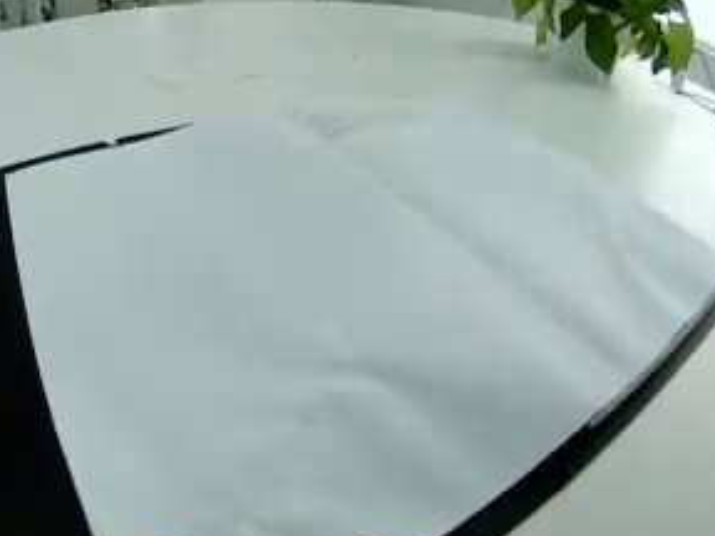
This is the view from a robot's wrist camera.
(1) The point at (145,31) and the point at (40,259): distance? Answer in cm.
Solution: about 60.1 cm
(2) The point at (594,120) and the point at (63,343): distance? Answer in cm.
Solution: about 58.5 cm
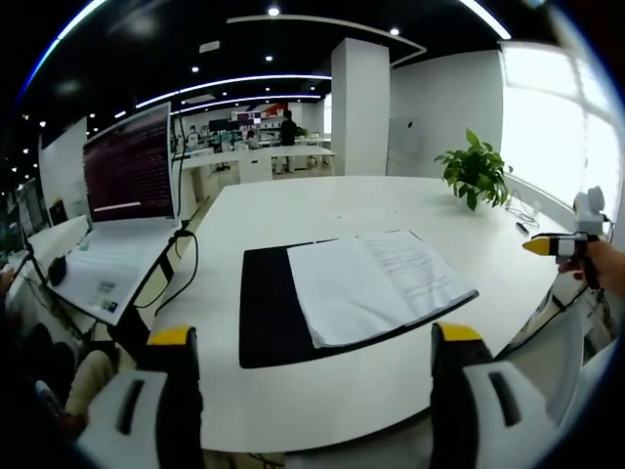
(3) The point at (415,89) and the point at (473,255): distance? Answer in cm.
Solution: about 364.3 cm
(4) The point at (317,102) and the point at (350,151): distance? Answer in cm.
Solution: about 447.9 cm
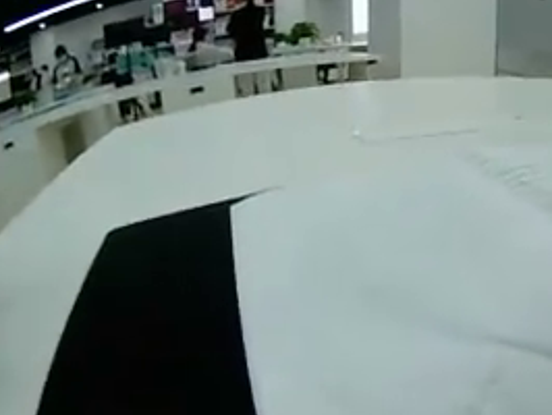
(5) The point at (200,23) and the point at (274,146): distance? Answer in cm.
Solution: about 489.3 cm
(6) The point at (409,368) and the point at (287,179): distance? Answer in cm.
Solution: about 25.8 cm
